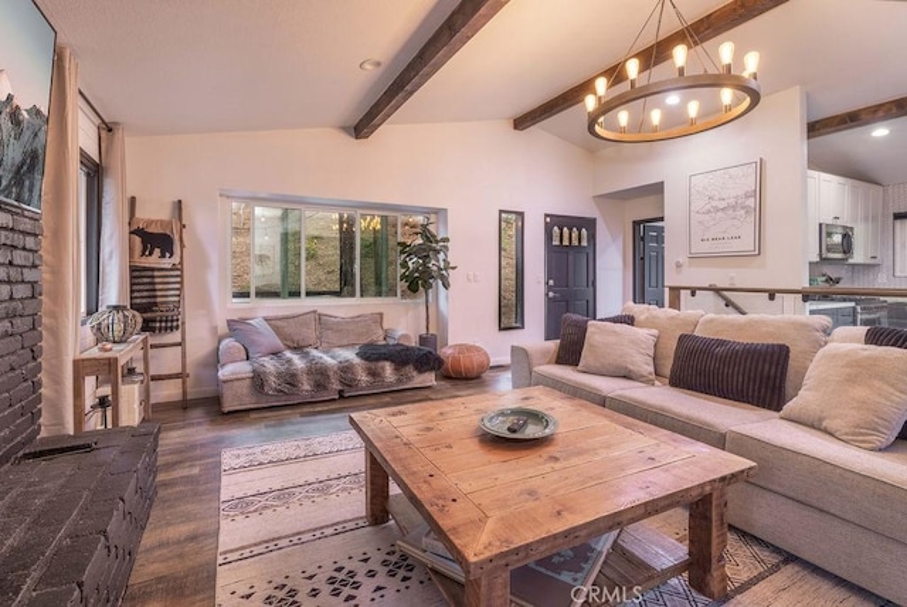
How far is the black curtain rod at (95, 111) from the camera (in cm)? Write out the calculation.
Endpoints: (78, 91), (112, 131)
True size ≈ 37.3 cm
Apparent size = √((112 - 78)² + (131 - 91)²) = 52 px
Focal length ≈ 450 px
Depth = focal length · true size / apparent size = 450 · 37.3 / 52 = 322.8 cm
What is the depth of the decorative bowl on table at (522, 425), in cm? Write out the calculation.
Endpoints: (478, 423), (556, 423)
True size ≈ 32.4 cm
Apparent size = 556 - 478 = 78 px
Depth = focal length · true size / apparent size = 450 · 32.4 / 78 = 186.9 cm
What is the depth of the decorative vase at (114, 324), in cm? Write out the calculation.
Endpoints: (87, 323), (142, 323)
True size ≈ 37.3 cm
Apparent size = 142 - 87 = 55 px
Depth = focal length · true size / apparent size = 450 · 37.3 / 55 = 305.2 cm
